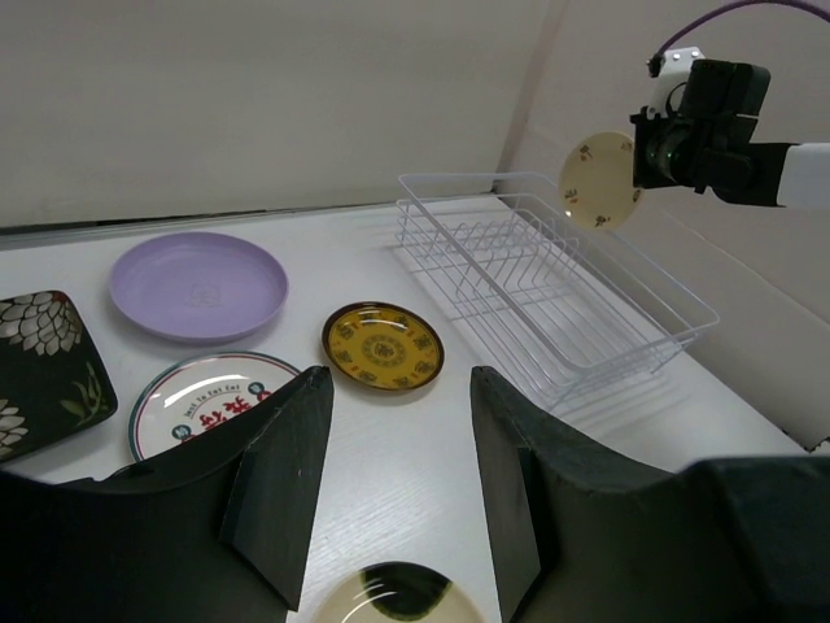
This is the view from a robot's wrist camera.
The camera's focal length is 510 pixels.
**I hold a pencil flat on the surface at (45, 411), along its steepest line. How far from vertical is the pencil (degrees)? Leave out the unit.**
86

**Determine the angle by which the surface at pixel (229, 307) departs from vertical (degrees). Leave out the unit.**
89

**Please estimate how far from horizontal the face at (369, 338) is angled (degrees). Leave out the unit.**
2

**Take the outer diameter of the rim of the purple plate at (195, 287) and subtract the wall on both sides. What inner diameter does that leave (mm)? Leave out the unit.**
178

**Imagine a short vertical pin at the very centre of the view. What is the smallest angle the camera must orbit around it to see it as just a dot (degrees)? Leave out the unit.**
52

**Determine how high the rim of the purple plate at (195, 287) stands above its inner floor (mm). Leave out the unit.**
17

